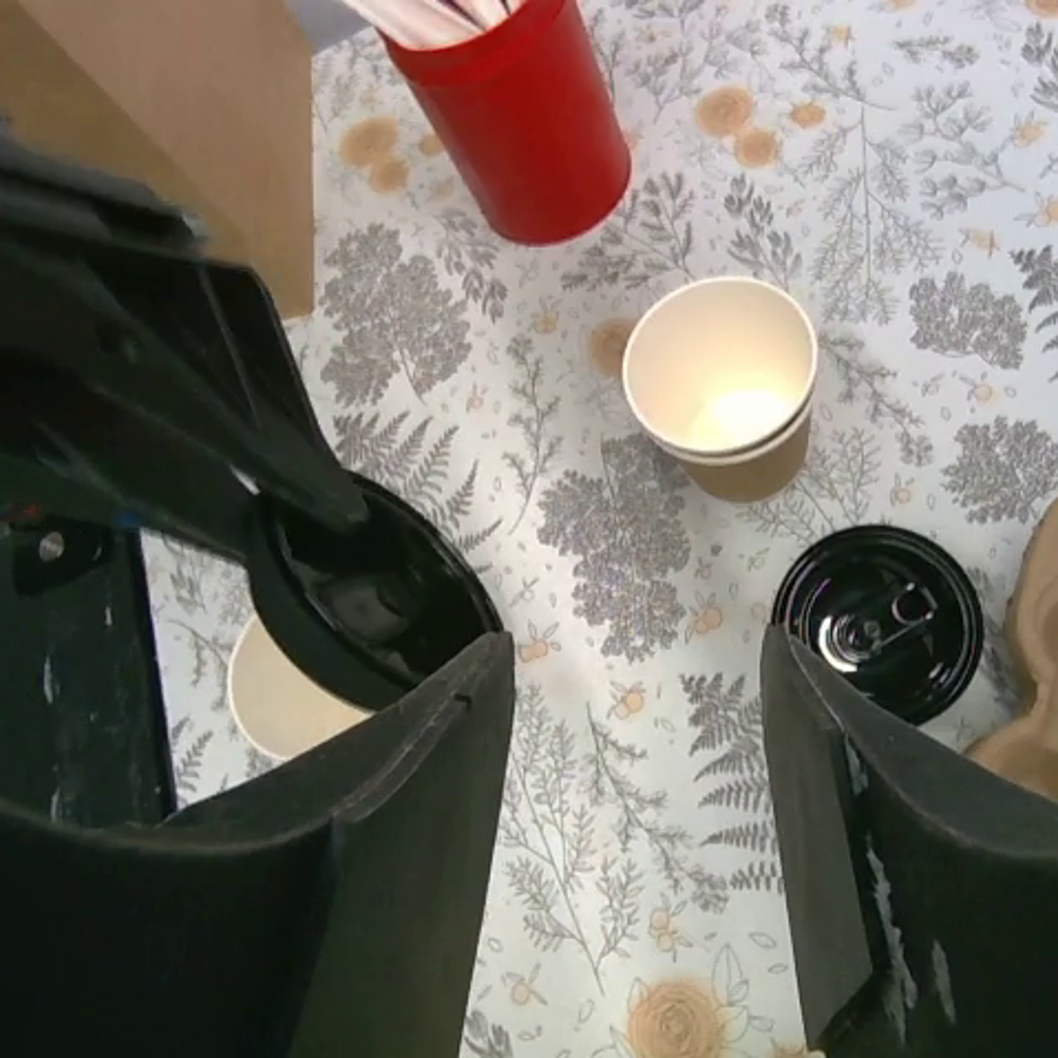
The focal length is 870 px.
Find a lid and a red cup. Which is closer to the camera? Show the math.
Lid: pixel (873, 597), depth ≈ 38.4 cm
Red cup: pixel (515, 98), depth ≈ 45.7 cm
Compare the depths: 38.4 < 45.7
Closer: lid
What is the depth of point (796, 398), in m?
0.392
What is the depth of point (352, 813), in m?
0.074
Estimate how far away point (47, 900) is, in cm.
3.9
